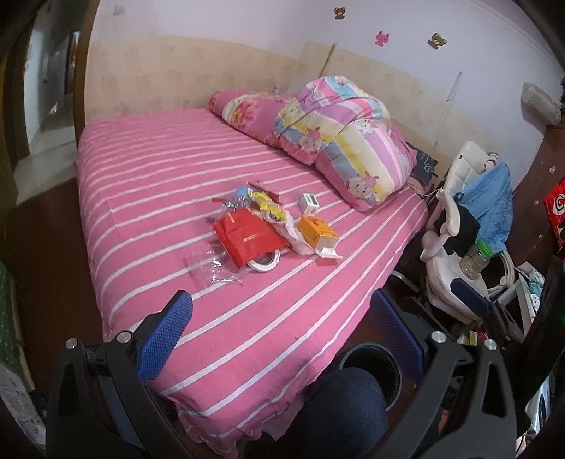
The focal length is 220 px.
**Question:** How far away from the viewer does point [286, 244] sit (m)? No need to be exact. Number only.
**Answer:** 0.53

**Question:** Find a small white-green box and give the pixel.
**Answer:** [308, 203]

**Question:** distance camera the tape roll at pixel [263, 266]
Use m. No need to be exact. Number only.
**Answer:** 0.48

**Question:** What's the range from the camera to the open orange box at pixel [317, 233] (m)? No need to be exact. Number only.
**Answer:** 0.55

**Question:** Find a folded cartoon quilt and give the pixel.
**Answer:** [339, 141]

